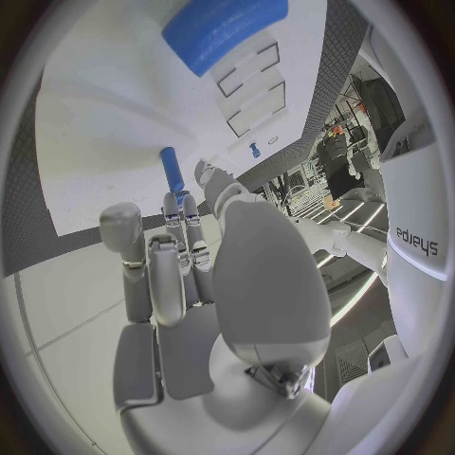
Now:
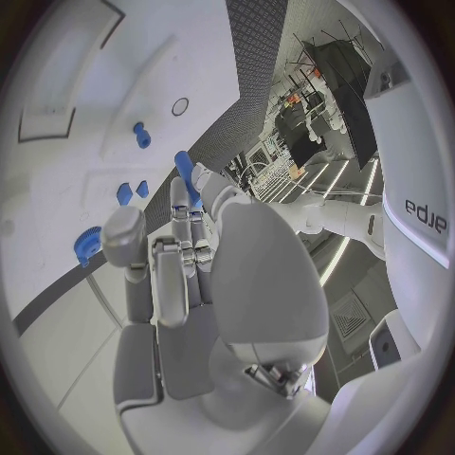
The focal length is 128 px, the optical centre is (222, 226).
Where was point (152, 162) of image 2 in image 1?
[242, 164]
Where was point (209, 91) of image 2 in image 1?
[288, 134]
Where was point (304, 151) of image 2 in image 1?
[342, 183]
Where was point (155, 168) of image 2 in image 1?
[240, 168]
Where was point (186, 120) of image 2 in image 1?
[270, 146]
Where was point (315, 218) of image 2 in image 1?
[340, 243]
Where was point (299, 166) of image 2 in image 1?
[334, 198]
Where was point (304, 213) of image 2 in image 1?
[332, 236]
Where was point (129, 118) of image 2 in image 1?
[252, 137]
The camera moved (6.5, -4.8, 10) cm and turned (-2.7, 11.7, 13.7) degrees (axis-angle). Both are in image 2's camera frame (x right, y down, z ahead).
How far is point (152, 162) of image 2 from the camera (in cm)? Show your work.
Match in image 1: (242, 164)
Lens distortion: too large to triangulate
Depth by eye ≈ 16.6 cm
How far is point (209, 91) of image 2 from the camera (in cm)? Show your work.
Match in image 1: (288, 134)
Lens distortion: too large to triangulate
Depth by eye ≈ 12.5 cm
